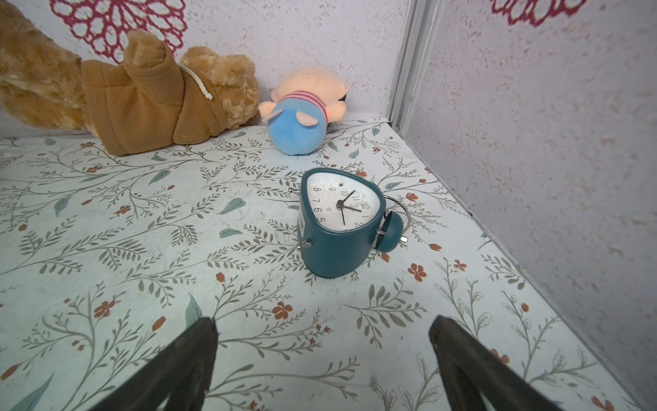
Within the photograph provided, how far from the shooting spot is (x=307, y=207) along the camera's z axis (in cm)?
19.0

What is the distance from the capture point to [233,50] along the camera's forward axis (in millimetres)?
392

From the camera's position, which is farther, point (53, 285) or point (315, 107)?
point (315, 107)

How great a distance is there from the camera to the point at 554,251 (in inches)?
9.85

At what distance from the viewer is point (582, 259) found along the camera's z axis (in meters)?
0.23

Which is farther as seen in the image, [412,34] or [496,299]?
[412,34]

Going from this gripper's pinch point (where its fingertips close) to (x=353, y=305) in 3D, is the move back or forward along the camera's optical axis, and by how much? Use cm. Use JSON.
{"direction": "forward", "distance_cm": 10.0}

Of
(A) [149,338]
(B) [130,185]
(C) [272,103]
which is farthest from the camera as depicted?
(C) [272,103]

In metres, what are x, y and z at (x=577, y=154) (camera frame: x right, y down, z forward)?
(0.244, -0.042, 0.222)

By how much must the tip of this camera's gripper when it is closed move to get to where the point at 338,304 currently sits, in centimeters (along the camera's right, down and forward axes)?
(1.0, 3.1, 10.0)

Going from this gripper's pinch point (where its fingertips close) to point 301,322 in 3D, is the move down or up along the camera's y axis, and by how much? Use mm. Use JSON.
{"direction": "down", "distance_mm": 40}

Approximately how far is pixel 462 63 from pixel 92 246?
50.2 cm

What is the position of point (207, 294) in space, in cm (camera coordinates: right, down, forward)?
(-10.0, 7.3, 19.4)

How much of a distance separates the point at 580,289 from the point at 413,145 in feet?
1.07

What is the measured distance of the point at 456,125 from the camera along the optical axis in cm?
36.8

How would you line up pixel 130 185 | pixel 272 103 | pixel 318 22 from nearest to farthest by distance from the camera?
1. pixel 130 185
2. pixel 272 103
3. pixel 318 22

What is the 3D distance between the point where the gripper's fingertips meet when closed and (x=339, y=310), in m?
0.10

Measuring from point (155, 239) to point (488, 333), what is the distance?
0.31 metres

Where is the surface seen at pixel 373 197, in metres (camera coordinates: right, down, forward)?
(0.045, -0.004, 0.218)

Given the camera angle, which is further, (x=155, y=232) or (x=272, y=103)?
(x=272, y=103)

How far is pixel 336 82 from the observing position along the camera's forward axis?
1.257 feet

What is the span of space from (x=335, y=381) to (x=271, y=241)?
0.13 meters

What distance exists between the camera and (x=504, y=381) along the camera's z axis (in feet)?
0.21

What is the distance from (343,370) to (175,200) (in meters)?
0.25

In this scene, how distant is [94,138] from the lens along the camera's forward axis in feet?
1.17

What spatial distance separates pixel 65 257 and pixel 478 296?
377mm

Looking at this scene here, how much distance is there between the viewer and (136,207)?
25.8cm
